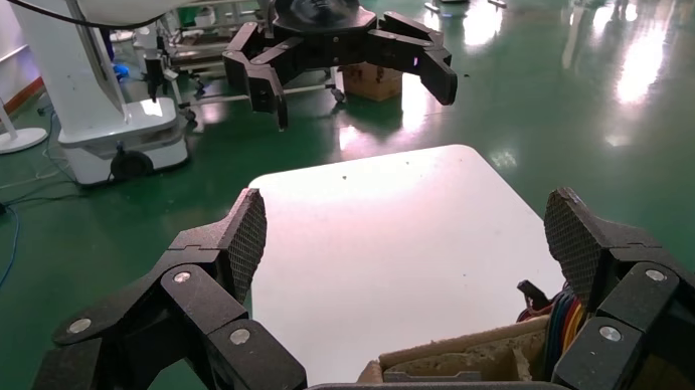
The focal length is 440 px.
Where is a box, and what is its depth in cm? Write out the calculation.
Position in the image: (370, 81)
Edge pixels: (343, 74), (401, 89)
Apparent span = sqrt((401 - 343)^2 + (89 - 74)^2) = 60 px
Real span: about 41.9 cm
Distance = focal length * real span / apparent span = 440 * 41.9 / 60 = 307.3 cm
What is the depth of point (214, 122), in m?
2.83
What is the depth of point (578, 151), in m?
2.38
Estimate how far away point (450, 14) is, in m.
5.04
